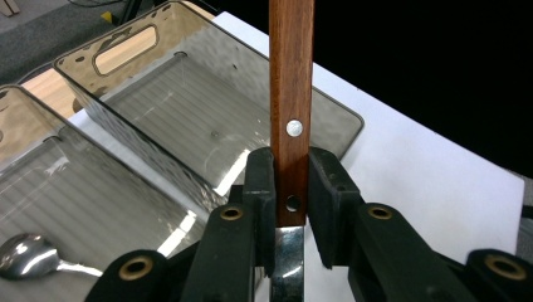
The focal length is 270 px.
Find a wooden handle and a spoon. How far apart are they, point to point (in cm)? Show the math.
Wooden handle: at (291, 15), depth ≈ 8.0 cm
Spoon: at (30, 259), depth ≈ 22.5 cm
Offset across the image ≈ 24.1 cm
Depth offset = 22.5 - 8.0 = 14.5 cm
Distance = √(offset across the image² + depth offset²) = √(24.1² + 14.5²) = 28.1 cm
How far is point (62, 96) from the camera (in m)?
0.330
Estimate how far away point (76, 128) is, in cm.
22.0
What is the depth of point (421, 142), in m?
0.370
